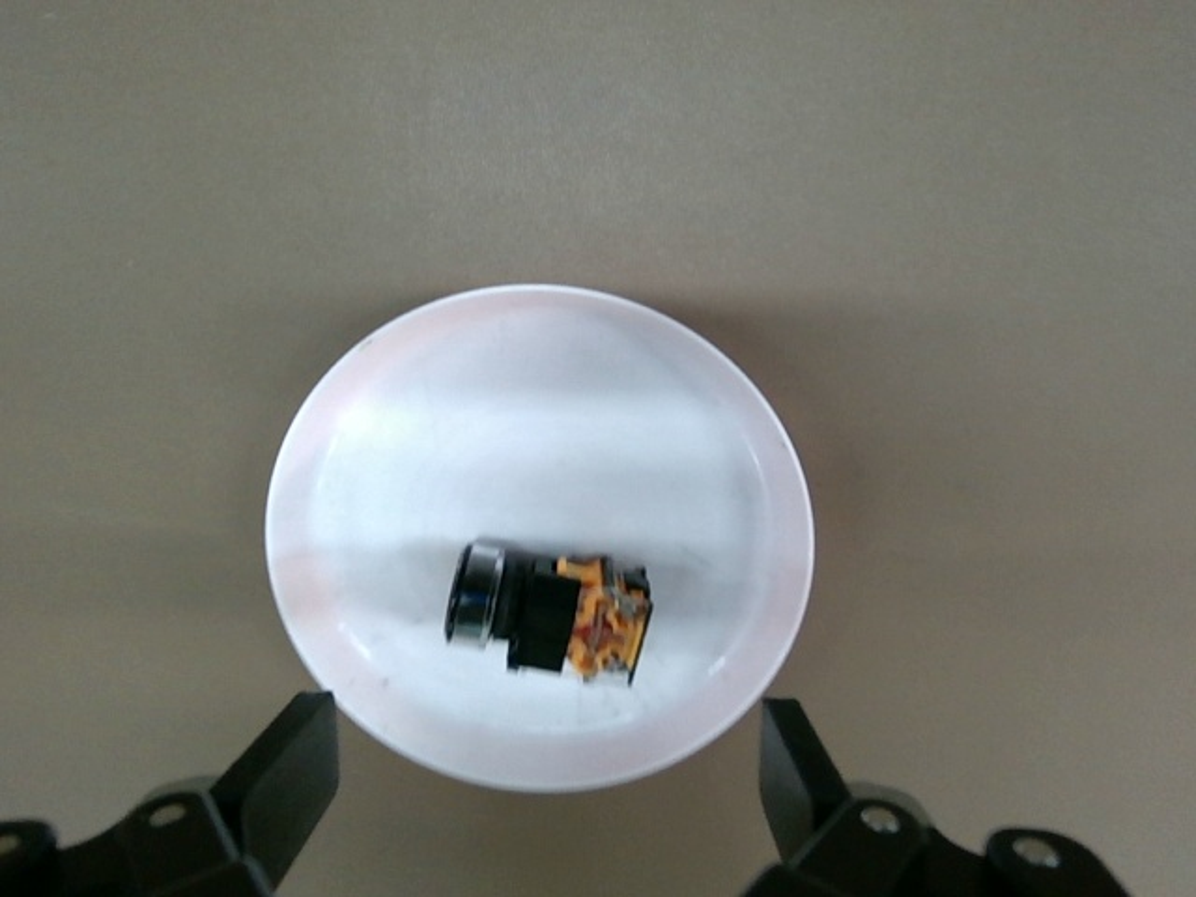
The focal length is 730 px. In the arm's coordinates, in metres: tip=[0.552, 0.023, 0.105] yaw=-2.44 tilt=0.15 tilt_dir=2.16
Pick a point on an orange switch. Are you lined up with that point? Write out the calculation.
Orange switch: at (552, 615)
Where the gripper would land: (572, 557)
Gap right in the image ≈ -0.006 m
Gap up in the image ≈ -0.013 m
Image right, in the arm's axes = (cos(yaw), sin(yaw)) = (cos(-2.44), sin(-2.44)) = (-0.764, -0.645)
Image up, in the arm's axes = (-sin(yaw), cos(yaw)) = (0.645, -0.764)
Move = gap right * image right + gap up * image up = -0.006 * (-0.764, -0.645) + (-0.013) * (0.645, -0.764) = (-0.004, 0.014) m
Target = tip + move = (0.552, 0.023) + (-0.004, 0.014) = (0.548, 0.037) m
Length of the move = sqrt((-0.004)^2 + 0.014^2) = 0.015 m
Lined up (within 0.02 m)? 0.015 < 0.02, so yes
